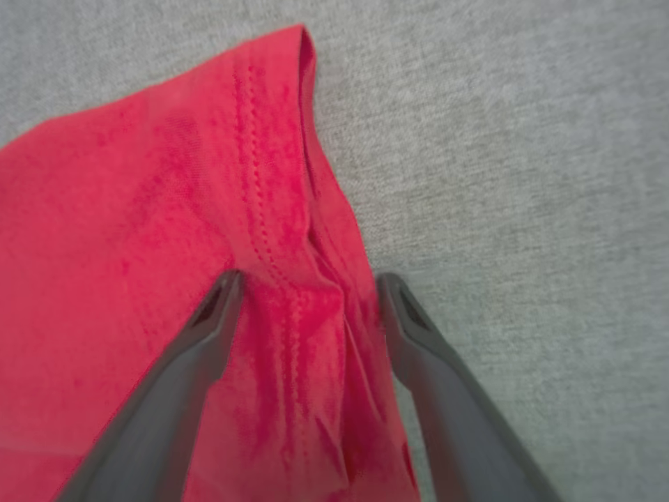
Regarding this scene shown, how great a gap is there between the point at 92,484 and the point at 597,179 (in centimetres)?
12.0

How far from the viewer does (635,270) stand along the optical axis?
8.9 centimetres

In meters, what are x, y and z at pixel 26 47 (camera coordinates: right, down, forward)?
(-0.105, -0.070, 0.102)

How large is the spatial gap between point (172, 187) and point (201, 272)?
0.028m

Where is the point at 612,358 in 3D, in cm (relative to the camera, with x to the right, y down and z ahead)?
(7.0, 2.7, 9.2)

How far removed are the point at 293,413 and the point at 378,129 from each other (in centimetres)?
8.3

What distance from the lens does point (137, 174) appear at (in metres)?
0.098

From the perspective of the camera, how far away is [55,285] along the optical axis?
0.108m

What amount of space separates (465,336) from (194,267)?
8.1cm

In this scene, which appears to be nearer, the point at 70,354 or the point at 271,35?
the point at 271,35

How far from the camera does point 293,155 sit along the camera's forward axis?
86mm

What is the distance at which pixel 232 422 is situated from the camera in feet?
0.338

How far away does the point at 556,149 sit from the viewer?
87 millimetres

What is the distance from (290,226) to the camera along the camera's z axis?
0.088 m

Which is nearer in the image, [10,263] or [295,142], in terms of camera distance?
[295,142]

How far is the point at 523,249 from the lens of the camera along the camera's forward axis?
0.091m

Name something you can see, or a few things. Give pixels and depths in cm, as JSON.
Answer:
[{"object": "garment", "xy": [95, 279], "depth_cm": 10.7}]
